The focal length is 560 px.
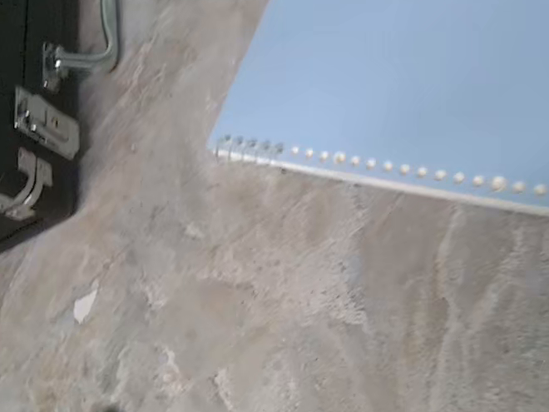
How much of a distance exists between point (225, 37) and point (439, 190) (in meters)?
0.189

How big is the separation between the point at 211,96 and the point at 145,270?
10.8 cm

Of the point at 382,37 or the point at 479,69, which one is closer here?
the point at 479,69

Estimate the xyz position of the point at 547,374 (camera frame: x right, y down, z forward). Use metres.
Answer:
(0.111, 0.063, 0.205)

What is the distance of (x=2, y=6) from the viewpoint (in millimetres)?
432

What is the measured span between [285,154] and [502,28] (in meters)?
0.128

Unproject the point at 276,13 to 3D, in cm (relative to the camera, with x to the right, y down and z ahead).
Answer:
(0.6, -10.7, 37.4)

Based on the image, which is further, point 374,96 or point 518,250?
point 374,96

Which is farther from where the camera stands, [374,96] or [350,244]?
[374,96]

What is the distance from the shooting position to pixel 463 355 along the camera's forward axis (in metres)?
0.226

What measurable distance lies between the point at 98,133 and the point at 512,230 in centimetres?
29.3

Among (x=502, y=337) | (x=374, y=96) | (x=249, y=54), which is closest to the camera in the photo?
(x=502, y=337)

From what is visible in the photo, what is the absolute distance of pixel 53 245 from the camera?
15.78 inches

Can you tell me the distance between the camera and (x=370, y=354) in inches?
9.82

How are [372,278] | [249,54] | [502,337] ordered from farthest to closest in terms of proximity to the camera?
[249,54], [372,278], [502,337]

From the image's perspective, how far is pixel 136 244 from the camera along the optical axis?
360mm

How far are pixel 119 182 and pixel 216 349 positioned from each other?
141 mm

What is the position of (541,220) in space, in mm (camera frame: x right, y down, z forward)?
(118, 5, 232)

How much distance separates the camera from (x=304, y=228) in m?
0.298

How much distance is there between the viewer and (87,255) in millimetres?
380

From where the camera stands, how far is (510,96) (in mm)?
266

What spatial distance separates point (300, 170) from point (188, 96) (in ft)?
0.362

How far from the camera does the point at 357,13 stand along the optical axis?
339 millimetres
